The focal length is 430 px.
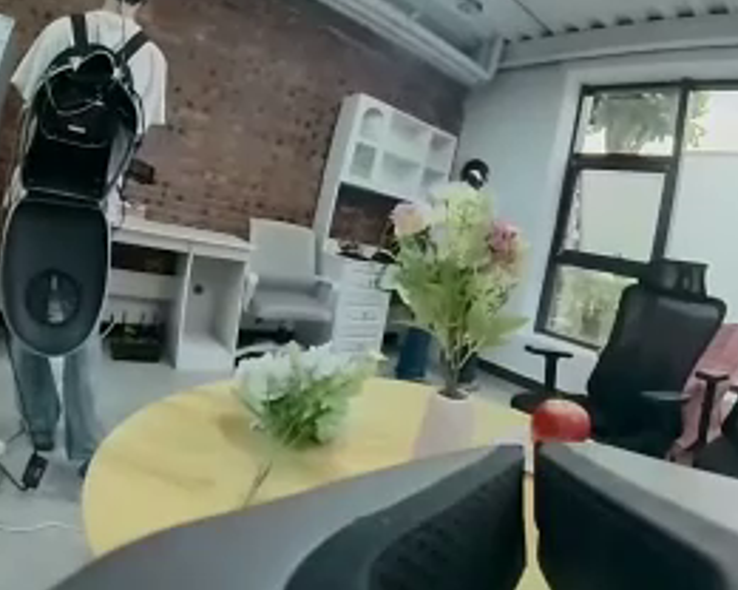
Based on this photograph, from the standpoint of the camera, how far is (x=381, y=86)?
3.218 metres

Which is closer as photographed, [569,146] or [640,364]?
[640,364]

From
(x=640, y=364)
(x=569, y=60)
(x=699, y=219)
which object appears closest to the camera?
(x=640, y=364)

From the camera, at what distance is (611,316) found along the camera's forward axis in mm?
2778

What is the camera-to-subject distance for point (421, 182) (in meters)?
3.361

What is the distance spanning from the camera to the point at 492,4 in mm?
2694

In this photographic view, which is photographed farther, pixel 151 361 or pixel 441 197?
pixel 151 361

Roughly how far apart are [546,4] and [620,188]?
1.498 metres

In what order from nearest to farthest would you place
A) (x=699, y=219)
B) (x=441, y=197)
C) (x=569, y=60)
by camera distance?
1. (x=441, y=197)
2. (x=699, y=219)
3. (x=569, y=60)

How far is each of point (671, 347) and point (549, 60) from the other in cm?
270.9

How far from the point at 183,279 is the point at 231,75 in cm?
131.8

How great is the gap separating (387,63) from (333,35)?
50.3cm

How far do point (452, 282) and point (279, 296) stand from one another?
7.875ft

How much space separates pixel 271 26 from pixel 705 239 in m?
3.269

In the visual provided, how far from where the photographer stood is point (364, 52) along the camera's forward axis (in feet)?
10.088

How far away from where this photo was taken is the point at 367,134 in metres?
3.011

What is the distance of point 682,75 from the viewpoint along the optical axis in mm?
2162

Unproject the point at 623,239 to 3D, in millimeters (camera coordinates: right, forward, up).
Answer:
(1798, 2678, 380)

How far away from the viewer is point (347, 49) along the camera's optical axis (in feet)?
9.857

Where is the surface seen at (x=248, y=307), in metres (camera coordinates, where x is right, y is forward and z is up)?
(-0.688, 2.571, -0.077)

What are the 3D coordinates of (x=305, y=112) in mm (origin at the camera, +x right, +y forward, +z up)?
(-502, 2987, 1271)

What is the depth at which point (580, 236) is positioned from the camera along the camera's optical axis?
9.791 feet
